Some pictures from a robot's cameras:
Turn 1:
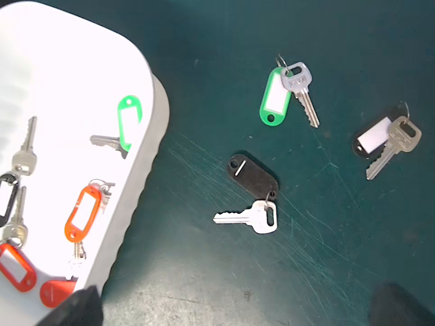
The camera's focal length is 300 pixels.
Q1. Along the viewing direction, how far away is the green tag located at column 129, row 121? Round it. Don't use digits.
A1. Twenty-eight centimetres.

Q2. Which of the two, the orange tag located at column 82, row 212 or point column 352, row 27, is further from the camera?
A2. The orange tag located at column 82, row 212.

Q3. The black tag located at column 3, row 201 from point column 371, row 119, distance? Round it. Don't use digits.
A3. Thirty-four centimetres.

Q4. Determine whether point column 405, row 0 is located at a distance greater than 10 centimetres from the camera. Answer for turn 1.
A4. Yes.

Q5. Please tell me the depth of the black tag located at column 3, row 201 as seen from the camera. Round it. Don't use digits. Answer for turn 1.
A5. Thirty centimetres.

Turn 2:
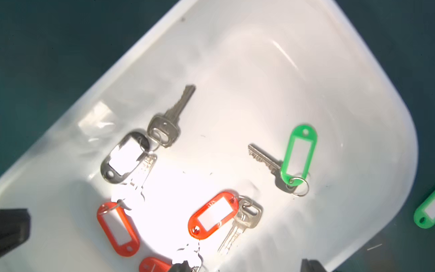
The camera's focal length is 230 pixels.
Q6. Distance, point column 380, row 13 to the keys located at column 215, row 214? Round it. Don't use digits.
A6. Twenty-one centimetres.

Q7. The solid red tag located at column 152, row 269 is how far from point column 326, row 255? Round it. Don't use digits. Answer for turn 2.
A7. Fifteen centimetres.

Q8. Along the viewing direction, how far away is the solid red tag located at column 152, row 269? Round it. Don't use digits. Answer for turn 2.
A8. Twenty centimetres.

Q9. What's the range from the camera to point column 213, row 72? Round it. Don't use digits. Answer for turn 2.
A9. Eighteen centimetres.

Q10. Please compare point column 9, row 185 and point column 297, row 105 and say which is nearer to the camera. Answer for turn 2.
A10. Point column 9, row 185.

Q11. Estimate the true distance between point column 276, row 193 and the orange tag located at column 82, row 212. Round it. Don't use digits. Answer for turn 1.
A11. Eighteen centimetres.

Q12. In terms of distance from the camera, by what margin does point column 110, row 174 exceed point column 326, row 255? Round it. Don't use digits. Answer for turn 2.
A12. Six centimetres.

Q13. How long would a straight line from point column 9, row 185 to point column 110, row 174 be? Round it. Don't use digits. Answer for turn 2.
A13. Six centimetres.

